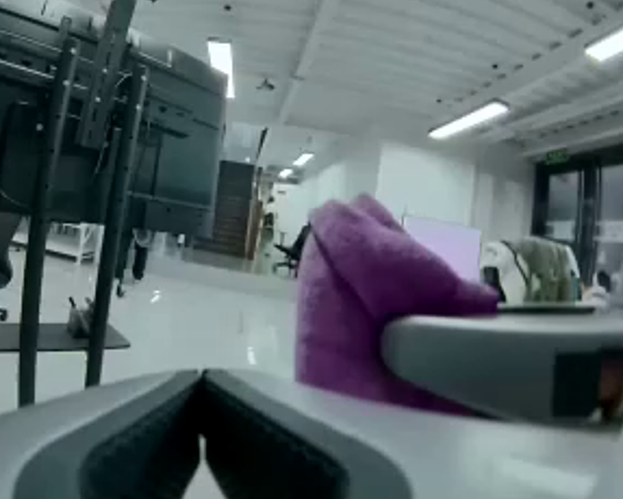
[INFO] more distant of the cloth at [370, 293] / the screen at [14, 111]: the screen
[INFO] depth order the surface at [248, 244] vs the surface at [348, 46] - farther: the surface at [248, 244]
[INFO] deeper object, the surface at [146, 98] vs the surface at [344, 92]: the surface at [344, 92]
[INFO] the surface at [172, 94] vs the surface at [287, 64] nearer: the surface at [172, 94]
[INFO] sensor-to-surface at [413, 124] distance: 4.38 m
